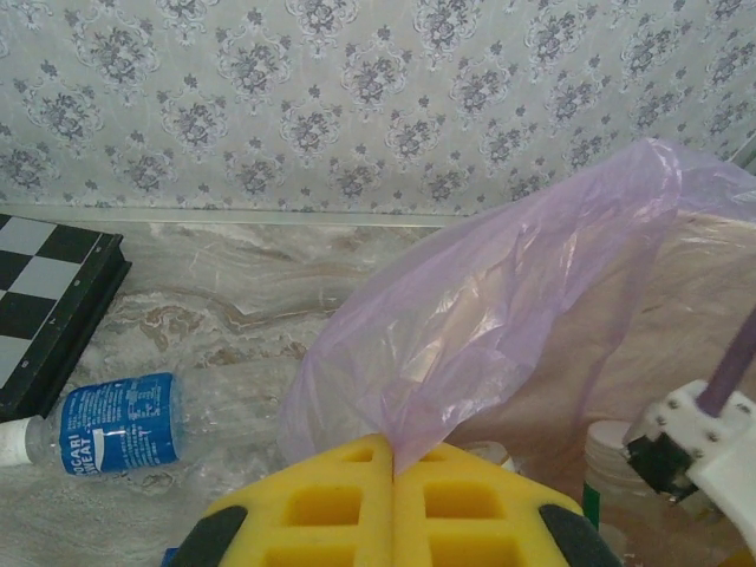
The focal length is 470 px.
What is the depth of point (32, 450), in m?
0.31
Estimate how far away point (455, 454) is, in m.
0.08
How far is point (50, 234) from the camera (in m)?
0.42
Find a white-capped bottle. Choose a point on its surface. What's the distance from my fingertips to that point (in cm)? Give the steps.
Where the fingertips would meet: pixel (390, 458), depth ≈ 9.3 cm
White-capped bottle: pixel (150, 419), depth ≈ 31.8 cm
Ahead = object depth - fingertip depth = 31.8 - 9.3 = 22.5 cm
Right of the fingertips ≈ -16.3 cm
Down from the fingertips ≈ 5.9 cm
Distance = √(ahead² + right² + down²) = √(22.5² + (-16.3)² + 5.9²) = 28.4 cm
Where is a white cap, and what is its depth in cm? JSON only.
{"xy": [8, 445], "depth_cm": 30.6}
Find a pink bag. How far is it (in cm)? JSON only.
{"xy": [431, 345], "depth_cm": 9.4}
